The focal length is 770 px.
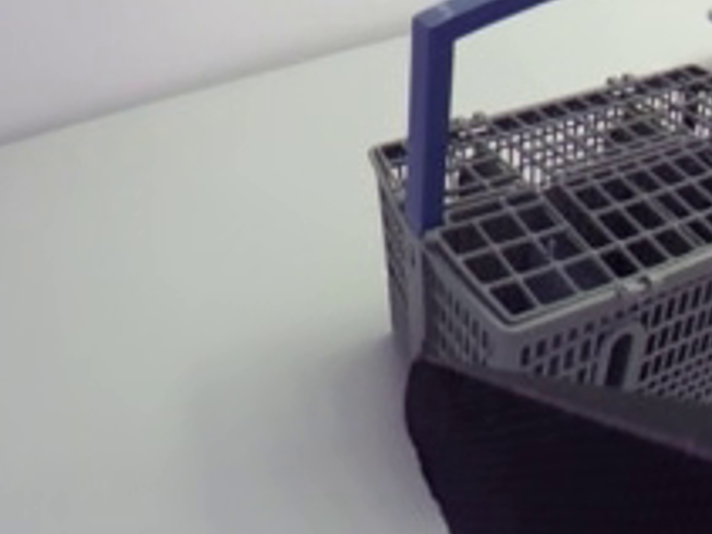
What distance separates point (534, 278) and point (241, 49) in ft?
1.846

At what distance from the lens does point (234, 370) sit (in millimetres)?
431

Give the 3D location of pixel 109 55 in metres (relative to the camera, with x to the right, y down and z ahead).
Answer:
(-0.241, -0.210, 0.711)

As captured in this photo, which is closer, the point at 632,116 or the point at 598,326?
the point at 598,326

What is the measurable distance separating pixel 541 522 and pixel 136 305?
0.435m

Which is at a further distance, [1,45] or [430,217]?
[1,45]

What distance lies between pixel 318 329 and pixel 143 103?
16.30 inches

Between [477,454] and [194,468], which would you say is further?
[194,468]

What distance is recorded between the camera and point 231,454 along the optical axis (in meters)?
0.381

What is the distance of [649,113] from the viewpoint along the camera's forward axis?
1.227 feet

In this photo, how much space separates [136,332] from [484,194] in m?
0.244

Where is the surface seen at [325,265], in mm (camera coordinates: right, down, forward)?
(-20, -1, 503)

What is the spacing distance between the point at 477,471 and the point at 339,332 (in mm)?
359

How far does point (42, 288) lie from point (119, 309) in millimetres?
70

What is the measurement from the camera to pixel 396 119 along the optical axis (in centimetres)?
65.3

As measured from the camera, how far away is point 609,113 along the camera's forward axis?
0.381 metres

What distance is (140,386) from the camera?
42.3 cm

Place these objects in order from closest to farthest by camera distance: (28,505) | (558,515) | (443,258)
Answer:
(558,515)
(443,258)
(28,505)

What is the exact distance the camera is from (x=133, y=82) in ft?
2.417

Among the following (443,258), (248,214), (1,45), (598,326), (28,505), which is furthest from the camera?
(1,45)

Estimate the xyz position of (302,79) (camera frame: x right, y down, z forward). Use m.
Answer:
(-0.051, -0.185, 0.744)

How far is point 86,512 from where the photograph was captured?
0.352 meters

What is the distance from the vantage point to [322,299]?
1.561 ft
